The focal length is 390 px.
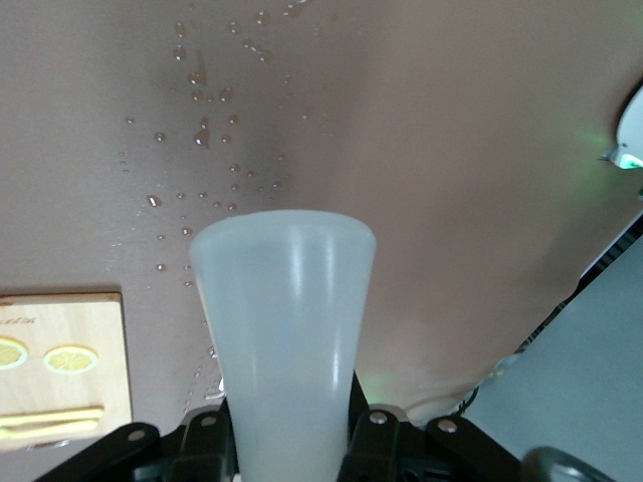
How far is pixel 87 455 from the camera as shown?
0.097m

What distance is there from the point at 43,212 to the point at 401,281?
0.469 metres

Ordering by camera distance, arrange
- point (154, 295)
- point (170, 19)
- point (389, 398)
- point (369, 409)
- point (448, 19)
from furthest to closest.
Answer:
point (389, 398) > point (154, 295) > point (448, 19) > point (170, 19) > point (369, 409)

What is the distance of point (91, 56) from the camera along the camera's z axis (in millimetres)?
297

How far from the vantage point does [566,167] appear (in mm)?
538

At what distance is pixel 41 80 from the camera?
0.978 feet

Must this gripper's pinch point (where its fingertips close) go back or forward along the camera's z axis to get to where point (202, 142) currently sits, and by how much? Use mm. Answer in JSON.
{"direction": "forward", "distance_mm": 204}

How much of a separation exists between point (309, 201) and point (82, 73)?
24.4 cm

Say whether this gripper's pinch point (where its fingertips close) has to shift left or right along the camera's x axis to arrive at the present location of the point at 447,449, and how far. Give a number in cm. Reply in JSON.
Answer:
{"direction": "right", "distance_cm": 4.3}

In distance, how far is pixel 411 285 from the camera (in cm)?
62.7

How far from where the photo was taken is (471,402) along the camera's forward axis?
3.481 ft

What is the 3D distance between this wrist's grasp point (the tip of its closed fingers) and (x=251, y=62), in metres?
0.277

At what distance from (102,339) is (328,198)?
33.4cm

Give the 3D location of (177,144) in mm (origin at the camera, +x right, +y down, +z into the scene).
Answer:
(-137, -92, 363)

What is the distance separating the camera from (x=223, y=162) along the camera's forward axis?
0.387 metres

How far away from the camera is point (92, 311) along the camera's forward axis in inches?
17.69

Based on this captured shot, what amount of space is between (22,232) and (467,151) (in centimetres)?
49.0

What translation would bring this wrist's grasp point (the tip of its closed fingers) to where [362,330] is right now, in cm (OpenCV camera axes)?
(7.8, 9.4, 51.4)

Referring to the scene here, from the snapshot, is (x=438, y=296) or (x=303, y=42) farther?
(x=438, y=296)

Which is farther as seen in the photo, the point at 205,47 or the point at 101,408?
the point at 101,408

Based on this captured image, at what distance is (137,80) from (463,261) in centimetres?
51.3

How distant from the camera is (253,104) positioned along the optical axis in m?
0.357

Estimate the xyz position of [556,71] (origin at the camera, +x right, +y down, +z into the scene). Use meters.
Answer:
(0.257, -0.189, 0.425)

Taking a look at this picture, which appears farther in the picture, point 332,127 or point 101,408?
point 101,408

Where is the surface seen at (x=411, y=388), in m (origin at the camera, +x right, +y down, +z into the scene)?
(0.208, 0.345, 0.918)

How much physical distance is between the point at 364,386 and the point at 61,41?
0.767m

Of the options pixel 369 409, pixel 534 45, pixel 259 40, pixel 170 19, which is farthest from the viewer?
pixel 534 45
